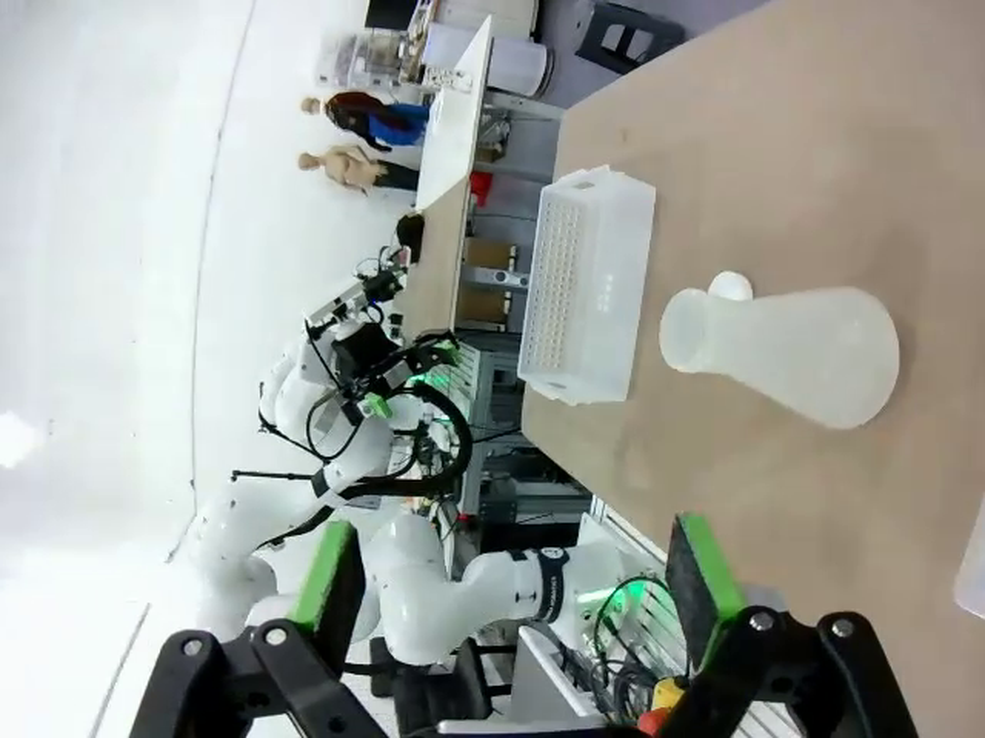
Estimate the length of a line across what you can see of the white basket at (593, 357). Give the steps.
Actual size ≈ 28.6 cm
Opposite edges: (570, 403), (602, 167)
Apparent size = √((602 − 570)² + (403 − 167)²) = 238 px
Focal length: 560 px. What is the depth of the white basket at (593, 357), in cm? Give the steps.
Depth = focal length × actual size / apparent size = 560 × 28.6 / 238 = 67.3 cm
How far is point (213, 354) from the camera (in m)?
3.938
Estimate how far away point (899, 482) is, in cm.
30.7
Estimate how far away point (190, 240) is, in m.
3.714
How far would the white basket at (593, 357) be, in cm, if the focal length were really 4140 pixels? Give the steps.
Depth = focal length × actual size / apparent size = 4140 × 28.6 / 238 = 497.5 cm
